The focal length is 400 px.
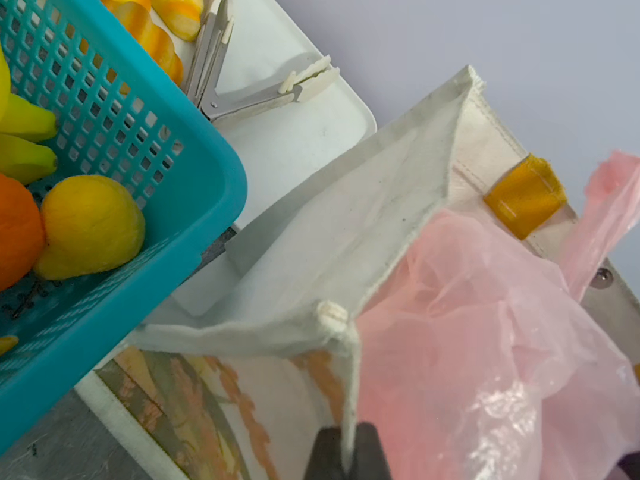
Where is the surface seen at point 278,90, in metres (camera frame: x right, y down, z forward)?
(-0.040, -0.138, 0.393)

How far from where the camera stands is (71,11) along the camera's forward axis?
8.88 inches

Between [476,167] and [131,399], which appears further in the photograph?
[131,399]

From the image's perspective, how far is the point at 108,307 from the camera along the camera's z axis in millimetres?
174

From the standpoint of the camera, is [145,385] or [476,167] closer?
[476,167]

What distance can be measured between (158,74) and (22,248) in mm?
112

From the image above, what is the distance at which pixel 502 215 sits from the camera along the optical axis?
0.718ft

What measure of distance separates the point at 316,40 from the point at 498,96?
244 millimetres

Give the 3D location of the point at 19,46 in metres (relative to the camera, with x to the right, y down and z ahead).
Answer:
(-0.184, -0.111, 0.250)

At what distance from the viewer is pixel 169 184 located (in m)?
0.255

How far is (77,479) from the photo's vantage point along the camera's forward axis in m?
0.232

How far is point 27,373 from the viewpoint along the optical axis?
0.497 ft

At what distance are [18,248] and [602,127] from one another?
1.634 feet

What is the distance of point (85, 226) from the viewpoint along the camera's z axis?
232 millimetres

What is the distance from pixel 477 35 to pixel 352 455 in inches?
17.83

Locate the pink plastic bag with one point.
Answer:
(471, 342)

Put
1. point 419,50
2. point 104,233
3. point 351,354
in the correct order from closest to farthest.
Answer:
point 351,354 → point 104,233 → point 419,50

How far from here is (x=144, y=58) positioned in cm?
23.1
